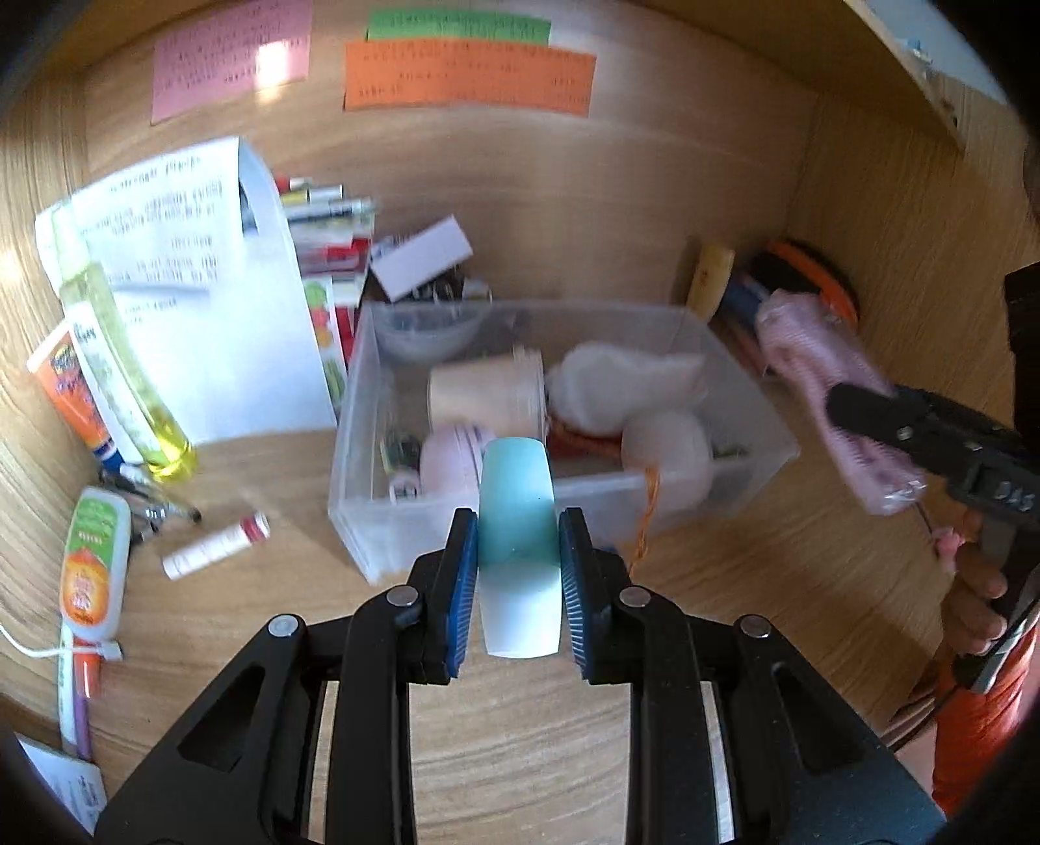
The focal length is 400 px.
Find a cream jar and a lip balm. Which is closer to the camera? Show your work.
Cream jar: at (484, 397), depth: about 22.5 cm
Lip balm: at (215, 546), depth: about 17.9 cm
Compare the depths: 17.9 < 22.5
Closer: lip balm
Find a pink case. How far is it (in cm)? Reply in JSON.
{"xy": [448, 455], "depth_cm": 18.4}
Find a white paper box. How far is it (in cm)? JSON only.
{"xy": [422, 258], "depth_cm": 26.7}
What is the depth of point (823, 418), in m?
0.135
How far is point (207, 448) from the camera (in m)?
0.241
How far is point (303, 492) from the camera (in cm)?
23.2
